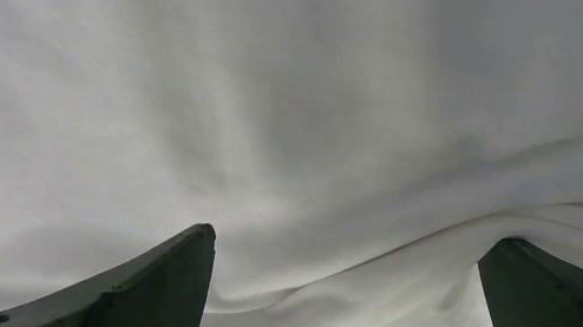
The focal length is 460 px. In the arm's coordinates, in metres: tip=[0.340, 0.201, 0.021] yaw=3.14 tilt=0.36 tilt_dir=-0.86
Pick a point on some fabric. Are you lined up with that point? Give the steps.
Fabric: pixel (385, 82)
Spot straight below the gripper: (349, 221)
Error right in the image ≈ 0.010 m
Error up in the image ≈ 0.050 m
Image right, in the arm's axes = (cos(yaw), sin(yaw)) = (cos(3.14), sin(3.14)) = (-1.000, 0.002)
Image up, in the arm's axes = (-sin(yaw), cos(yaw)) = (-0.002, -1.000)
Move = error right * image right + error up * image up = 0.010 * (-1.000, 0.002) + 0.050 * (-0.002, -1.000) = (-0.010, -0.050) m
New position = tip + move = (0.340, 0.201) + (-0.010, -0.050) = (0.330, 0.151) m
Distance to move = sqrt((-0.010)^2 + (-0.050)^2) = 0.051 m
Lined up (within 0.02 m)? 0.051 >= 0.02, so no
